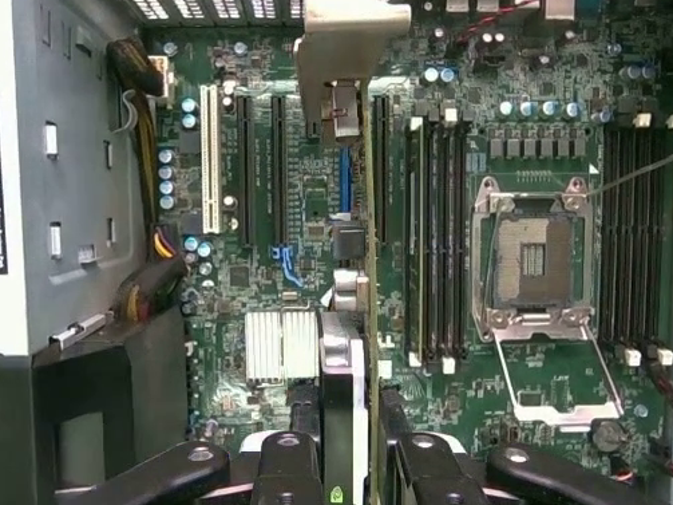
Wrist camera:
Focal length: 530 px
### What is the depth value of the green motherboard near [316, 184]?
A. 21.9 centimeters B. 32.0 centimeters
B.

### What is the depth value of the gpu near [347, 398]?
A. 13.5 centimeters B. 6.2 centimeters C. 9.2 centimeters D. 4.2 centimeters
A.

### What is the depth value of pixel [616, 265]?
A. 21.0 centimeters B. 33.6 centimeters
B.

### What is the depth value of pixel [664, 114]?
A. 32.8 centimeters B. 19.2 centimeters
A.

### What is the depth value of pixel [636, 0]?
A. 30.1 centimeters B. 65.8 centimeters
A.

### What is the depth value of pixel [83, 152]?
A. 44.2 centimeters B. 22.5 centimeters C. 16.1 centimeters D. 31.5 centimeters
B.

